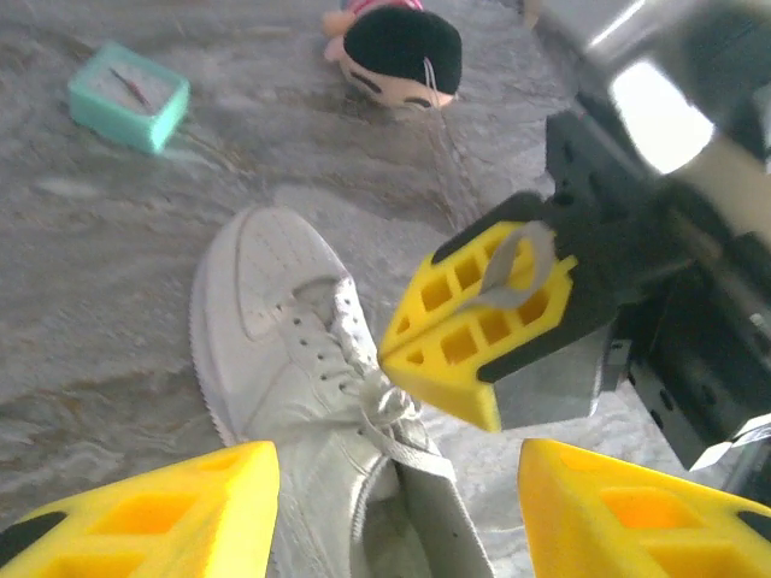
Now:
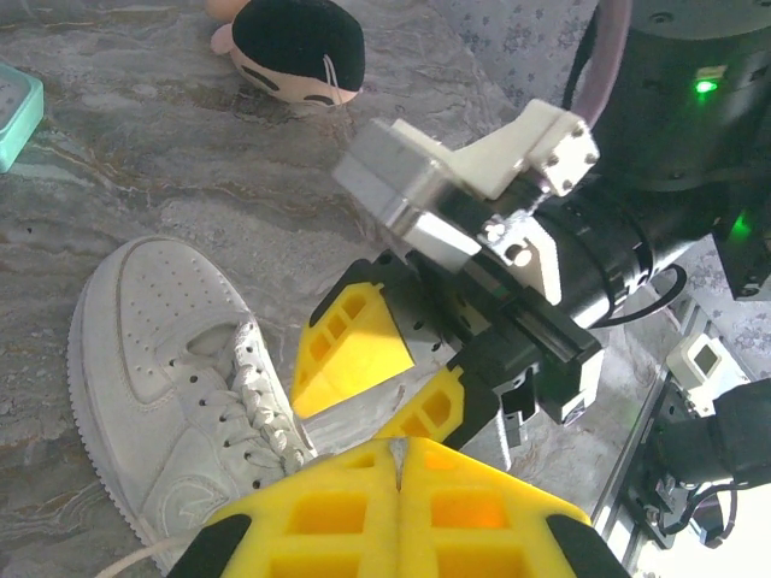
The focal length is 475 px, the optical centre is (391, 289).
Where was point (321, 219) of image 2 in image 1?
[414, 211]
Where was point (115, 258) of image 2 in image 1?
[236, 219]
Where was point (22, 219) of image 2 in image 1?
[163, 191]
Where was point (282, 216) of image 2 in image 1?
[379, 205]
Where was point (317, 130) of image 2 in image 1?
[414, 133]
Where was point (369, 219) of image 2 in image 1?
[460, 215]
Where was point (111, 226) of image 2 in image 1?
[232, 202]
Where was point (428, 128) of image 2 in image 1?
[520, 136]
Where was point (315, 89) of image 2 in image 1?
[414, 91]
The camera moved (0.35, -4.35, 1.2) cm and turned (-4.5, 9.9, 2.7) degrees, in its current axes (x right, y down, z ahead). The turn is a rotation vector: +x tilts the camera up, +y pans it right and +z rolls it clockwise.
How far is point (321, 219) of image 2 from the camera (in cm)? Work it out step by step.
In image 1: (414, 211)
Lens distortion: small
Corrected for the turn = (414, 211) rotated by (4.5, -9.9, -2.7) degrees = (327, 172)
Shift in y = 172 − 219 = -47 px
Pixels from centre = 172 − 289 = -117 px
Depth = (focal length × move down − pixels from centre × move ahead) ÷ shift = (475 × (-4.35) − (-117) × 1.2) ÷ (-47) = (-2066.25 − (-140.4)) ÷ (-47) = -1925.85 ÷ (-47) = 41.0 cm
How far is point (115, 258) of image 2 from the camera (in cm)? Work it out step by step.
In image 1: (236, 219)
Lens distortion: small
Corrected for the turn = (236, 219) rotated by (4.5, -9.9, -2.7) degrees = (131, 183)
Shift in y = 183 − 258 = -75 px
Pixels from centre = 183 − 289 = -106 px
Depth = (focal length × move down − pixels from centre × move ahead) ÷ shift = (475 × (-4.35) − (-106) × 1.2) ÷ (-75) = (-2066.25 − (-127.2)) ÷ (-75) = -1939.05 ÷ (-75) = 25.9 cm
